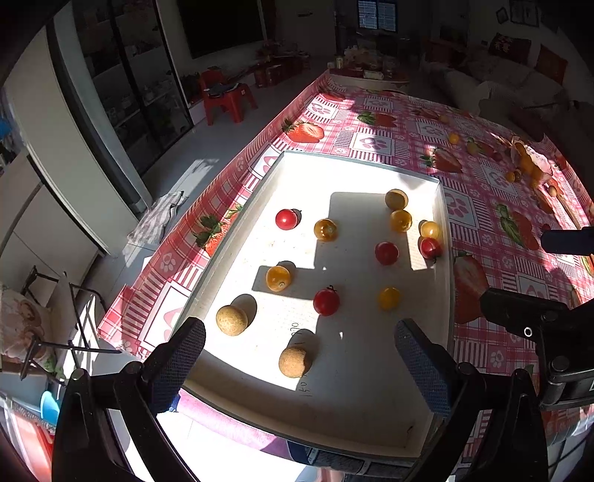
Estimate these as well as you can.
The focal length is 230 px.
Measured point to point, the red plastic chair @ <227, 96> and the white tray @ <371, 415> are 2159 millimetres apart.
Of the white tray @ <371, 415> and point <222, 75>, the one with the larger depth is point <222, 75>.
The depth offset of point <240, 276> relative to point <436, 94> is -1684 millimetres.
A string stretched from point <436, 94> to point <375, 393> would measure 3127 millimetres.
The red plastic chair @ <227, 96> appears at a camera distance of 1563 millimetres.
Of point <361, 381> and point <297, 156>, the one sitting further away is point <297, 156>.
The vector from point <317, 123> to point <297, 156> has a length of 180 millimetres.
